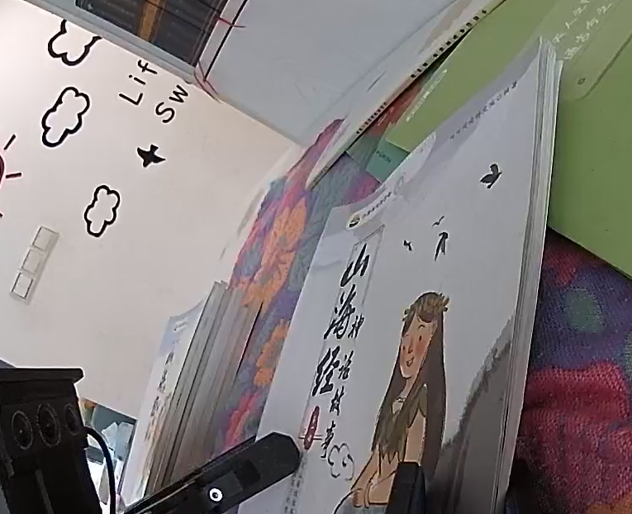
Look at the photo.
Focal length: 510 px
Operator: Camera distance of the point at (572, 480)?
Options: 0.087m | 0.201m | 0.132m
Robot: 0.087m
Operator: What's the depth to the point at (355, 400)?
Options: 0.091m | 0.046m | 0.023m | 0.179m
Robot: 0.179m
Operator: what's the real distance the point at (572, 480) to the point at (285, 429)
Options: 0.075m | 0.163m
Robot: 0.163m
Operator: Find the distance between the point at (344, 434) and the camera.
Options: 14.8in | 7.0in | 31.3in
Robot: 7.0in
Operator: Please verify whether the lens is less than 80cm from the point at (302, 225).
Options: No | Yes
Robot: Yes
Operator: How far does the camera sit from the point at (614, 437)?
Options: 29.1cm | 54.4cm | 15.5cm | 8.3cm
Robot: 8.3cm
